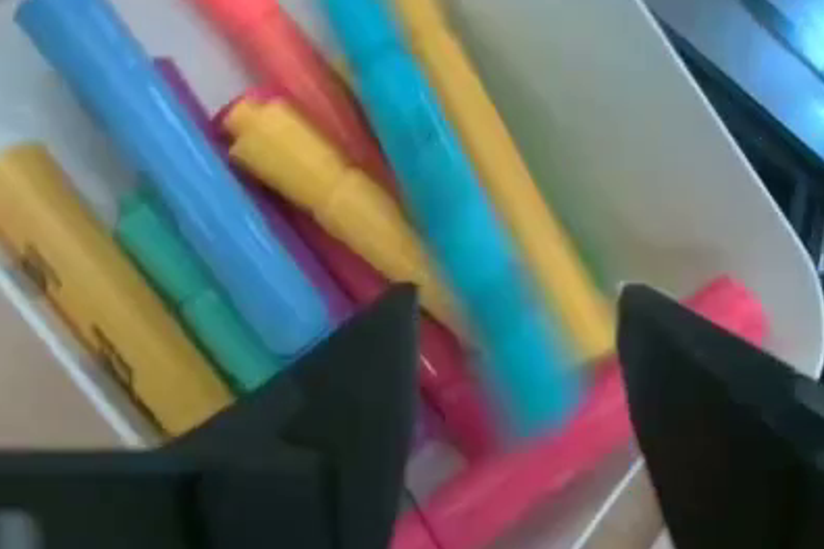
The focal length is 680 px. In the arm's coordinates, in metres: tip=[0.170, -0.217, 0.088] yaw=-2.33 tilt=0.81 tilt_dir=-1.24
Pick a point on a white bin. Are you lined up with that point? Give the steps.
White bin: pixel (671, 233)
Spot straight below the gripper: (354, 375)
Offset right in the picture ≈ 0.070 m
Offset up in the picture ≈ 0.036 m
Picture right, in the arm's axes = (cos(yaw), sin(yaw)) = (cos(-2.33), sin(-2.33)) = (-0.688, -0.725)
Picture up, in the arm's axes = (-sin(yaw), cos(yaw)) = (0.725, -0.688)
Move = offset right · picture right + offset up · picture up = 0.070 · (-0.688, -0.725) + 0.036 · (0.725, -0.688) = (-0.022, -0.076) m
Goal = tip + move = (0.170, -0.217) + (-0.022, -0.076) = (0.148, -0.293) m
Distance to move = √((-0.022)² + (-0.076)²) = 0.079 m
Lined up (within 0.02 m)? 0.079 ≥ 0.02, so no
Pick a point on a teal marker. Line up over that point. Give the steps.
Teal marker: pixel (444, 213)
Spot straight below the gripper: (354, 375)
Offset right in the picture ≈ 0.004 m
Offset up in the picture ≈ 0.033 m
Picture right, in the arm's axes = (cos(yaw), sin(yaw)) = (cos(-2.33), sin(-2.33)) = (-0.688, -0.725)
Picture up, in the arm's axes = (-sin(yaw), cos(yaw)) = (0.725, -0.688)
Move = offset right · picture right + offset up · picture up = 0.004 · (-0.688, -0.725) + 0.033 · (0.725, -0.688) = (0.021, -0.026) m
Goal = tip + move = (0.170, -0.217) + (0.021, -0.026) = (0.191, -0.243) m
Distance to move = √(0.021² + (-0.026)²) = 0.033 m
Lined up already (within 0.02 m)? 0.033 ≥ 0.02, so no
